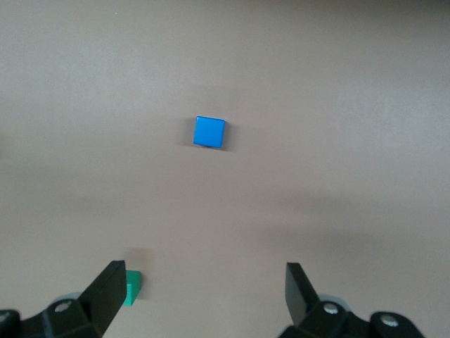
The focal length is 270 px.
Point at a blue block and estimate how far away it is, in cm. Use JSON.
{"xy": [208, 135], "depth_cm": 48.0}
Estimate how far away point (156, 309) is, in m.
0.595
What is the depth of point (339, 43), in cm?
50.0
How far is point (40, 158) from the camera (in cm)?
54.2
